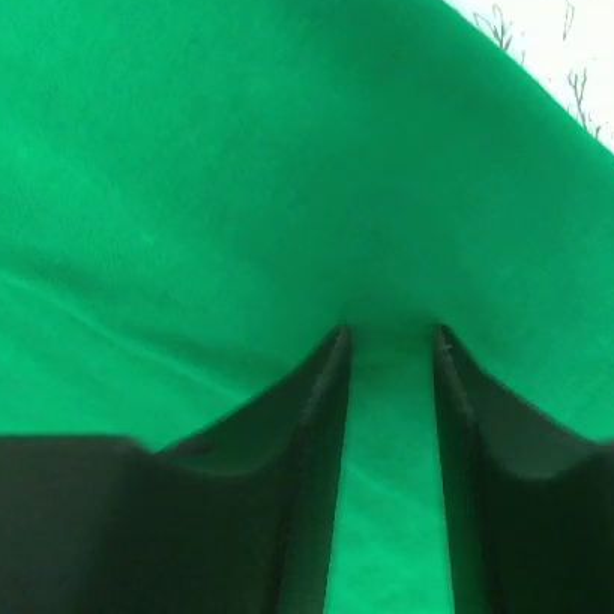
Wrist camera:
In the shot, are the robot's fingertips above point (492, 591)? yes
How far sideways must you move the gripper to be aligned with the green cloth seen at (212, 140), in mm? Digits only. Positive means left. 39
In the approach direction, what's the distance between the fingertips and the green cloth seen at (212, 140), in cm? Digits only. 2.1
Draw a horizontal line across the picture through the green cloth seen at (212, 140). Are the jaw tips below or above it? below
